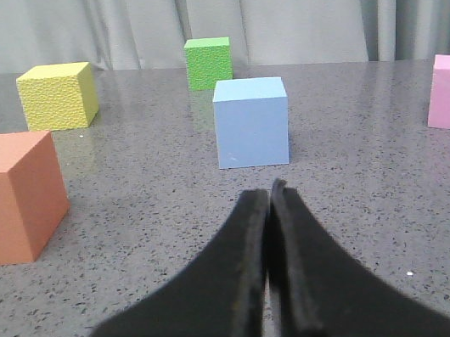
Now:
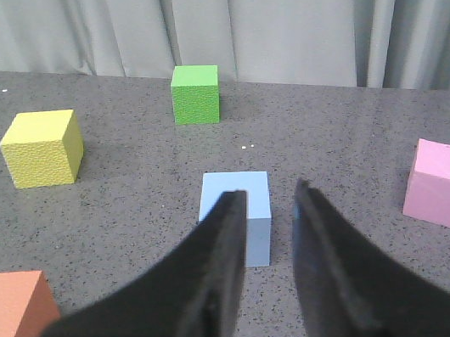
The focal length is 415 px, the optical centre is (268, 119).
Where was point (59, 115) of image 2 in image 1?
[75, 64]
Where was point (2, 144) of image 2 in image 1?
[19, 80]
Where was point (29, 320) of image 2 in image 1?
[33, 165]
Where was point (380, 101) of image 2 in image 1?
[394, 67]
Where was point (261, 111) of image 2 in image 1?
hidden
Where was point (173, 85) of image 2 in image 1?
[186, 49]
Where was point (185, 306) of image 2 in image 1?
on the gripper
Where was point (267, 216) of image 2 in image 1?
[283, 95]
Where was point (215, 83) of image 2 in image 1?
[227, 44]
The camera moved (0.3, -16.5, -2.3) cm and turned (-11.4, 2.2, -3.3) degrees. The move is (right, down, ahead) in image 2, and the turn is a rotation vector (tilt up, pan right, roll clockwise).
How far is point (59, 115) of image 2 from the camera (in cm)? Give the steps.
Same point in image 1: (75, 64)
Lens distortion: small
Corrected for the turn = (75, 64) rotated by (11.4, -2.2, 3.3) degrees = (51, -38)
Disparity in y = -38 - 115 = -153 px
Pixels from centre = -38 - 119 = -157 px
Depth = (focal length * move down - pixels from centre * move ahead) / disparity = (415 * (-16.5) - (-157) * (-2.3)) / (-153) = (-6847.5 - 361.1) / (-153) = -7208.6 / (-153) = 47.1 cm
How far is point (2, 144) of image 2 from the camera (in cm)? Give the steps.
Same point in image 1: (19, 80)
Lens distortion: small
Corrected for the turn = (19, 80) rotated by (11.4, -2.2, 3.3) degrees = (-10, -24)
Disparity in y = -24 - 144 = -168 px
Pixels from centre = -24 - 119 = -143 px
Depth = (focal length * move down - pixels from centre * move ahead) / disparity = (415 * (-16.5) - (-143) * (-2.3)) / (-168) = (-6847.5 - 328.9) / (-168) = -7176.4 / (-168) = 42.7 cm
